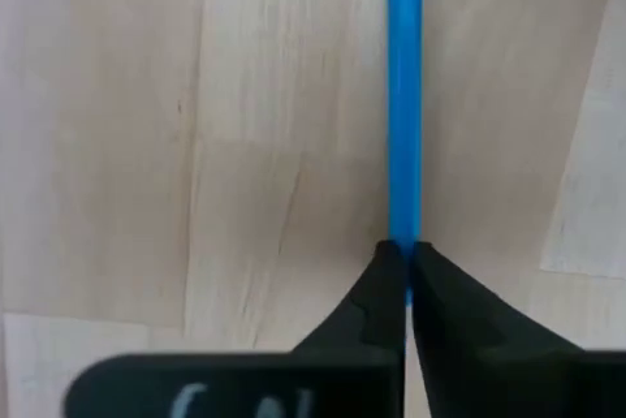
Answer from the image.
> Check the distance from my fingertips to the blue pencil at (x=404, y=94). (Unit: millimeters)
46 mm
